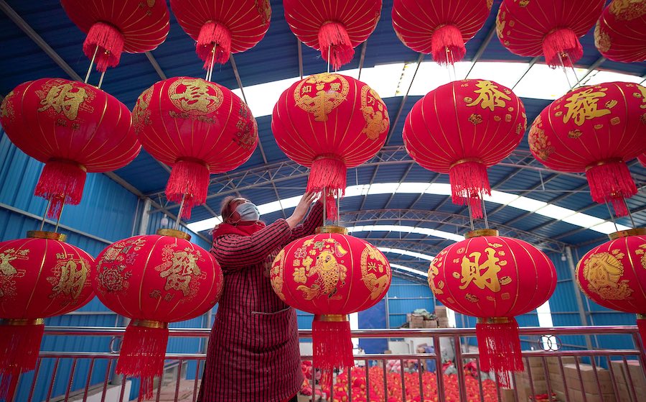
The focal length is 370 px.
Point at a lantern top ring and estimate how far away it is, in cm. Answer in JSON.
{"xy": [47, 235], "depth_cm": 157.4}
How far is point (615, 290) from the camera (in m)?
1.491
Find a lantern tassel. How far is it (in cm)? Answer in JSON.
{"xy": [499, 347], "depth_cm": 144.0}
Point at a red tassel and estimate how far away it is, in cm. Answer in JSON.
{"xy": [331, 344], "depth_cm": 136.8}
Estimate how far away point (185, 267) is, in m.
1.335
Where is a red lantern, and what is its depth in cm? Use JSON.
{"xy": [155, 294], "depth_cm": 129.7}
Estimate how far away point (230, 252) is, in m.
1.522
